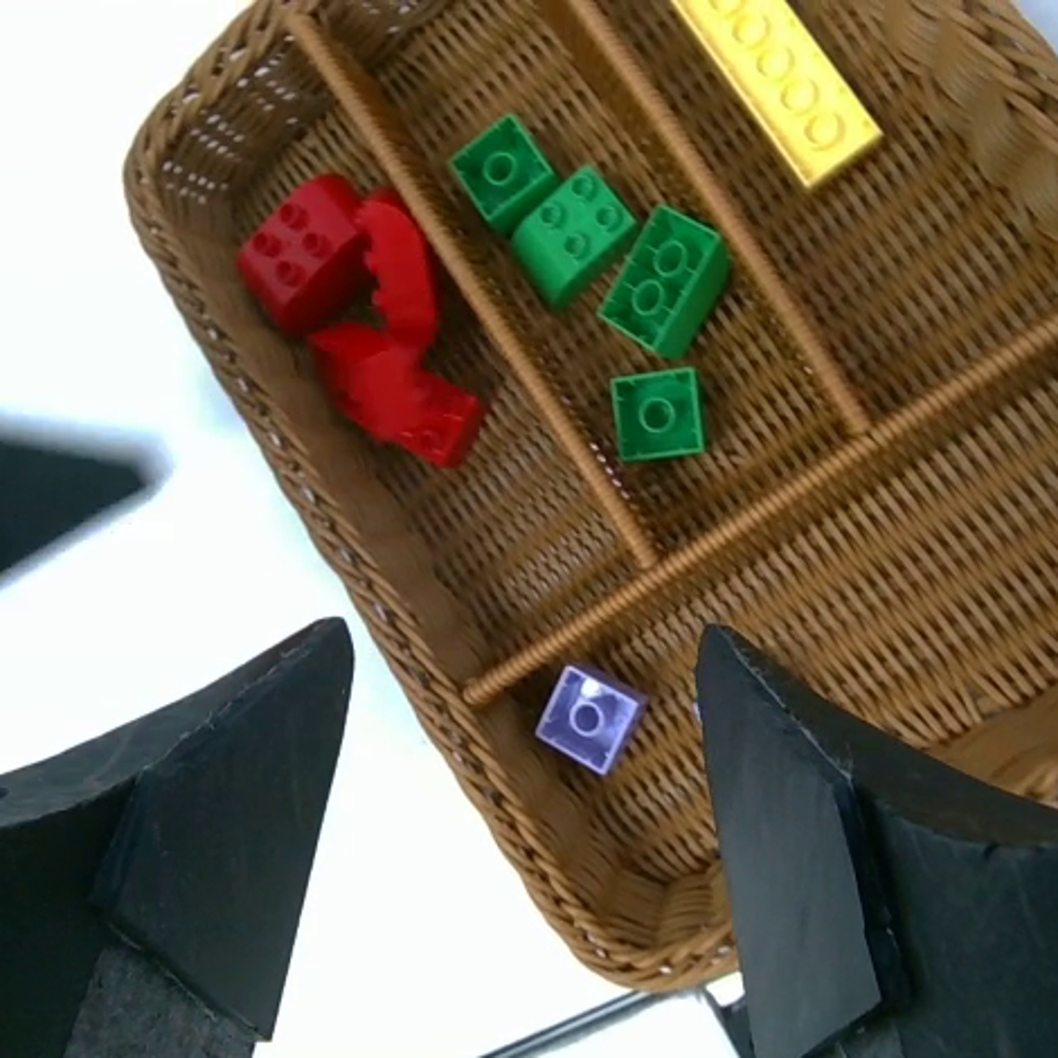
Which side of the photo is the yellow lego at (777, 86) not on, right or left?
Left

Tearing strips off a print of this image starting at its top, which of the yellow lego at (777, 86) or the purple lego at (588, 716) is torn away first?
The yellow lego

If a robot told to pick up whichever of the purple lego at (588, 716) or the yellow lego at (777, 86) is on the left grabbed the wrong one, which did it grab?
The yellow lego

